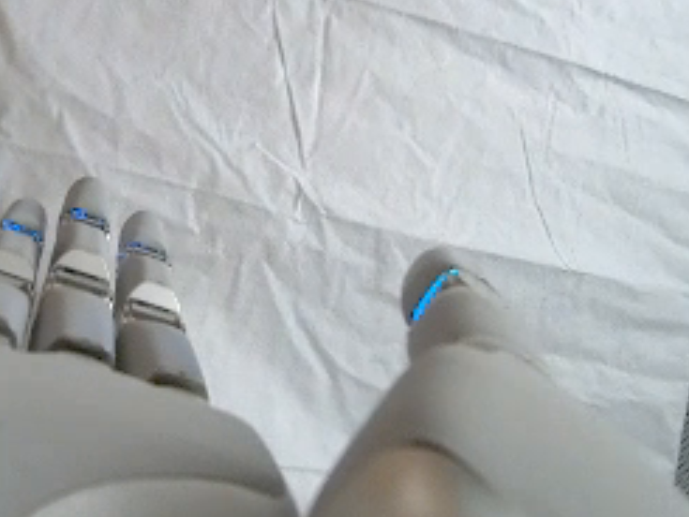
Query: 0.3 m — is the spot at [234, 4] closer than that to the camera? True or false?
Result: false
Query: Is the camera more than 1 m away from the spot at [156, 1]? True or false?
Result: false
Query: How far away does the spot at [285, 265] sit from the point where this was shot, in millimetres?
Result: ~559 mm
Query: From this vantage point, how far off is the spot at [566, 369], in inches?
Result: ~28 in
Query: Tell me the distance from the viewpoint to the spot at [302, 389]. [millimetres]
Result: ~573 mm
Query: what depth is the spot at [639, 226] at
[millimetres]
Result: ~750 mm
